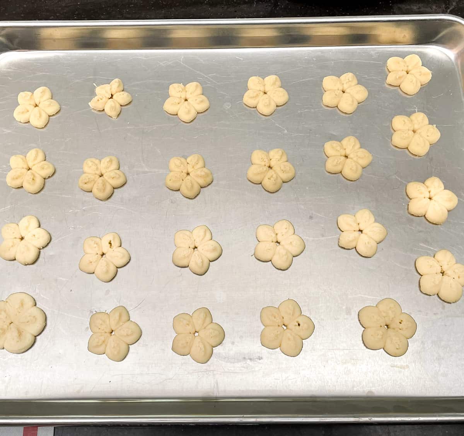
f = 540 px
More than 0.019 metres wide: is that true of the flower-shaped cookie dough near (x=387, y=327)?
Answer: yes
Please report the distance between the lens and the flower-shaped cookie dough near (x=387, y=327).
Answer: 16.5 inches
